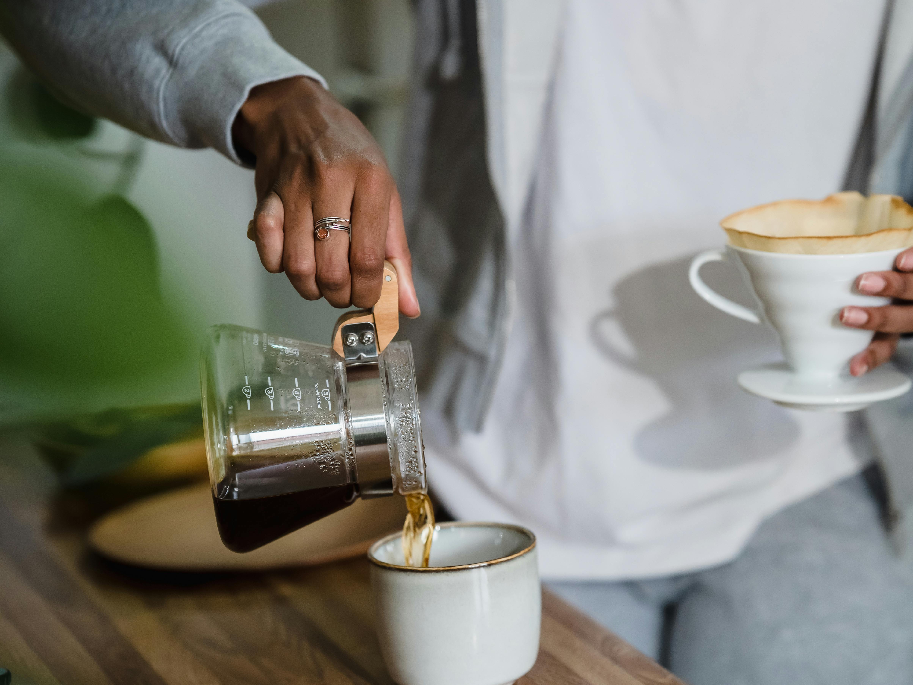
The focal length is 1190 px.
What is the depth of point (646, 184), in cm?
90.0
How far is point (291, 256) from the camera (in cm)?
55.5
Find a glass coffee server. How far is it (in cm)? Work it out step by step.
Pixel: (308, 423)
Edges: (215, 498), (408, 344)
Size in the image = sqrt((408 - 215)^2 + (498 - 344)^2) = 247 px
Actual size ≈ 11.6 cm
Depth = focal length * actual size / size in the image = 1190 * 11.6 / 247 = 55.9 cm
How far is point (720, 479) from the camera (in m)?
0.947
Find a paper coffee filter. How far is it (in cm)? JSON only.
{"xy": [826, 224], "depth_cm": 73.8}
